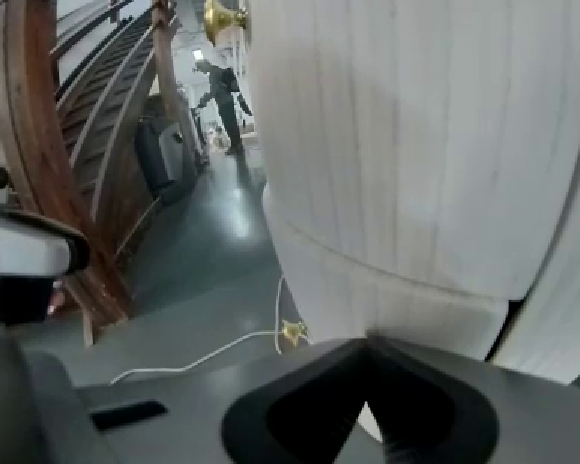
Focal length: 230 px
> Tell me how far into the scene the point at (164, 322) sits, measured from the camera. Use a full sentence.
The depth of the point at (164, 322) is 81.5 cm.
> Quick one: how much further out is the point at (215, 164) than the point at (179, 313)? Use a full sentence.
The depth of the point at (215, 164) exceeds that of the point at (179, 313) by 217.0 cm.
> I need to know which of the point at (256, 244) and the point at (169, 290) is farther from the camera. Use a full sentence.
Given the point at (256, 244) and the point at (169, 290), the farther one from the lens is the point at (256, 244).
